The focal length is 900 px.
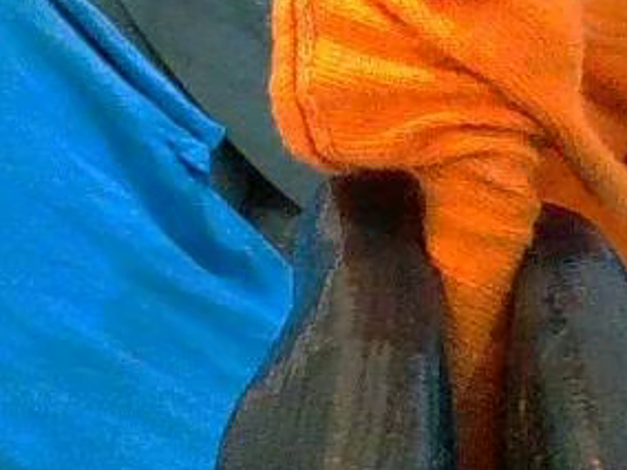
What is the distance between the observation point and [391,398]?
2.45 inches

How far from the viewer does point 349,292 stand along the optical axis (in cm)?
6.9

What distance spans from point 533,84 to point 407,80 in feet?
0.035

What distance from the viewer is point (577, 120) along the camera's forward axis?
0.251ft

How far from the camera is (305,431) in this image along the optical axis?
0.062 meters

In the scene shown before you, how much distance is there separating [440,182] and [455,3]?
0.050 ft

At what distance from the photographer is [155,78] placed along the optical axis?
724 millimetres

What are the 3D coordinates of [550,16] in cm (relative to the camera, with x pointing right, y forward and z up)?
(2.0, 7.4, 1.9)

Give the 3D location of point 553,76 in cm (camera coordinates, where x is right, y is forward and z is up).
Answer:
(2.1, 7.4, 1.4)

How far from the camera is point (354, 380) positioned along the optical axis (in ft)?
0.207

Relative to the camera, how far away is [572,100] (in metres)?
0.076

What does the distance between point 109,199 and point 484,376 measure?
672 millimetres

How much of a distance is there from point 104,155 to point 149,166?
1.39 inches

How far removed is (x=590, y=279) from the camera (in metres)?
0.069

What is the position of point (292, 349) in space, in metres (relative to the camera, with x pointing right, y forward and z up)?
(-0.002, 0.068, -0.008)

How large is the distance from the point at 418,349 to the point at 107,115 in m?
0.672

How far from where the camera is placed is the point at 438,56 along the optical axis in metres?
0.074
